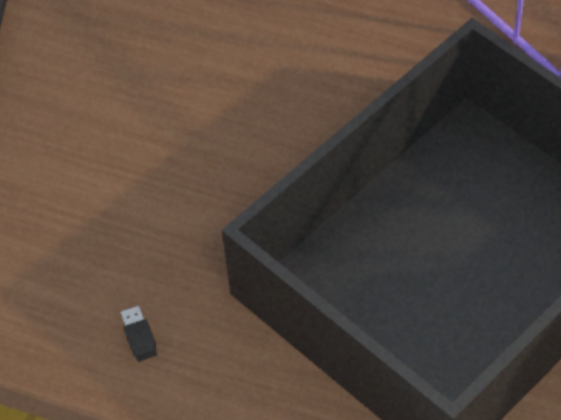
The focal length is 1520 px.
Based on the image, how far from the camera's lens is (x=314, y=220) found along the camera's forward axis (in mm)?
973

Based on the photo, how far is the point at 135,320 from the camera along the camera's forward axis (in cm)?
94.6

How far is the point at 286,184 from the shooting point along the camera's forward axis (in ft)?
3.012

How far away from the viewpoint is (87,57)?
1.079 m

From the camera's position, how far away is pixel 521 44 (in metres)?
1.061

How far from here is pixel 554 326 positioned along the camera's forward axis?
0.867 m

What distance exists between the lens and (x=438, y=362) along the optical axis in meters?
0.924

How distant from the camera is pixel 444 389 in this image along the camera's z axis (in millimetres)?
913

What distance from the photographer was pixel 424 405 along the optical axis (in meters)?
0.843
